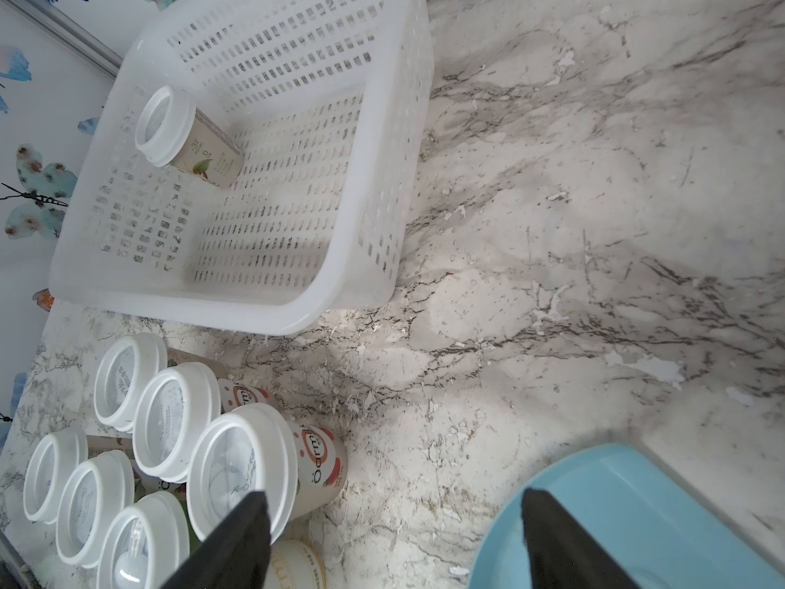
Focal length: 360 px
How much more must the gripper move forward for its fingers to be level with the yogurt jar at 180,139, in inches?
The yogurt jar at 180,139: 11.6 in.

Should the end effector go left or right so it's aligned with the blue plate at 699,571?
Easy: right.

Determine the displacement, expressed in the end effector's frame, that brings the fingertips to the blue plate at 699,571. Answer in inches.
Shift 5.0 in right, 2.7 in down and 1.1 in forward.

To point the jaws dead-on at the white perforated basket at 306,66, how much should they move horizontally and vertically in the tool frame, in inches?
Go 3.0 in left and 4.9 in up.

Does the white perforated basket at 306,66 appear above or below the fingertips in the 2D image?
In the 2D image, the white perforated basket at 306,66 is above the fingertips.

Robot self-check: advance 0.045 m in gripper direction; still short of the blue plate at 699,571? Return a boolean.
False

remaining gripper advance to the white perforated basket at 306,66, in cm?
33.0 cm along the approach axis.

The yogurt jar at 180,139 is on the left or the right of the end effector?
From what I can see, left.

